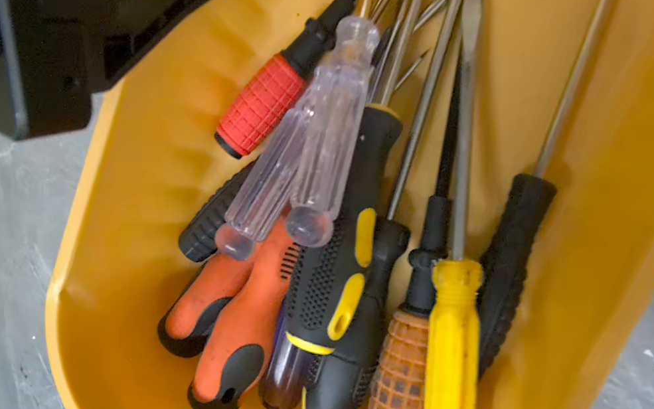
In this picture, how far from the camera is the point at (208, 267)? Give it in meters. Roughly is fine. Roughly 0.19 m
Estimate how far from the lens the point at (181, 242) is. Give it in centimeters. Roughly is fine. Roughly 19 cm
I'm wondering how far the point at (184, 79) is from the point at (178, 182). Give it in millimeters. Roughly 38 mm
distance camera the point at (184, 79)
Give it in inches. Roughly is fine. Roughly 7 in
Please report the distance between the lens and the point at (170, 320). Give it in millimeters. Roughly 185 mm
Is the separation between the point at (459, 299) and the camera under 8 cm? No
